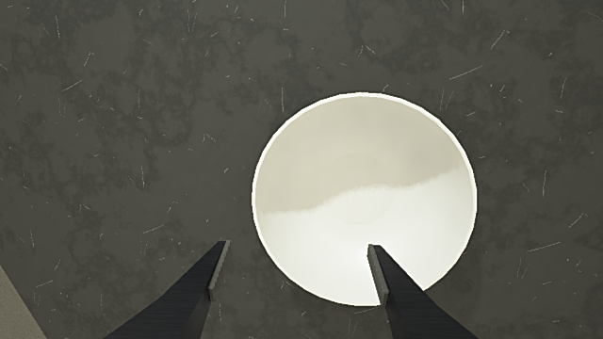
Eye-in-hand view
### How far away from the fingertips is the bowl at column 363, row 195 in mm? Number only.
206

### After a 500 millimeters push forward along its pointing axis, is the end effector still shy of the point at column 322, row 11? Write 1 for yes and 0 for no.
0

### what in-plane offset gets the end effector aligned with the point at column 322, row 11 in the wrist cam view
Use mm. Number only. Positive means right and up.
[20, 111]

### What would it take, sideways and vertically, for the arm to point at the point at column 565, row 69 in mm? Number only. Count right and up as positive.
[246, 60]

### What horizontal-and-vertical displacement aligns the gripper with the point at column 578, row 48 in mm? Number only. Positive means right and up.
[254, 78]

